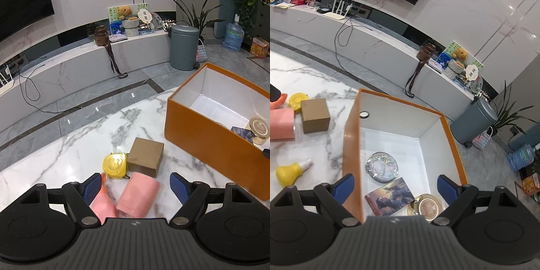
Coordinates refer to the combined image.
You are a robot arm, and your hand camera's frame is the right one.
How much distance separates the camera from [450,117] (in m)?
1.440

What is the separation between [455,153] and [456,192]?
239 mm

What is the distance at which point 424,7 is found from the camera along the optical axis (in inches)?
38.80

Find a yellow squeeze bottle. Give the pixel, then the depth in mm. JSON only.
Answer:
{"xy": [291, 172], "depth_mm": 200}

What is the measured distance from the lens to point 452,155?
32.6 cm

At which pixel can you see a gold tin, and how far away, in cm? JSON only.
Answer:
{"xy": [426, 207], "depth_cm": 30.1}

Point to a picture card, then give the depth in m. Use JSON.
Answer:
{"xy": [391, 195], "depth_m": 0.284}

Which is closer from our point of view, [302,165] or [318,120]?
[302,165]

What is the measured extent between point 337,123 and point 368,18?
133.7 cm

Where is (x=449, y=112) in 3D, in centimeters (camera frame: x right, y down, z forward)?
(41.8, -21.1, 140.4)

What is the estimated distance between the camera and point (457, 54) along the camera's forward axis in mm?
1156

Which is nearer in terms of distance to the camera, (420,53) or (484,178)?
(420,53)

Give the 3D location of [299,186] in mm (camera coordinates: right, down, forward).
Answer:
(-186, 90, 217)

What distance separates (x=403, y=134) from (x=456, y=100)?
1.045 metres

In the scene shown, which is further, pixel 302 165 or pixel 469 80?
pixel 469 80

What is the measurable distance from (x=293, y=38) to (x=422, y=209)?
5.640 feet

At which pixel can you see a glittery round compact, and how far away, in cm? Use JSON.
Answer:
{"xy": [382, 167], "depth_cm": 32.2}

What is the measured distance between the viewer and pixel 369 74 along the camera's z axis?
1211 mm

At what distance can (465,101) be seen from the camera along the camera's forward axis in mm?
1285

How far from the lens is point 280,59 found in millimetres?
336

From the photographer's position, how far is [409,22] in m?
1.111
